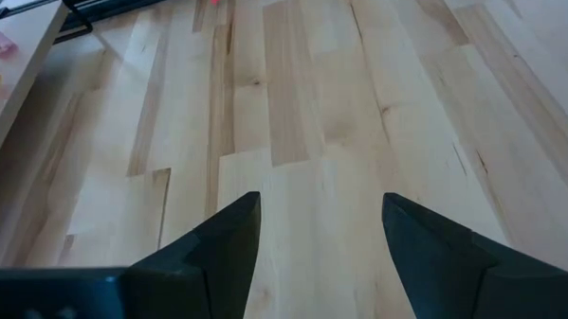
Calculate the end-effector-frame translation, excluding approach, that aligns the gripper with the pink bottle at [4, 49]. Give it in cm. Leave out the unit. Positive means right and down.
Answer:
-34.1, -4.6
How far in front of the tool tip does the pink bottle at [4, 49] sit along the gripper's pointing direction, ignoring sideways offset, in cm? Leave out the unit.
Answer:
26.6
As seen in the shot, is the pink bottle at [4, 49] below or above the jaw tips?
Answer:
above
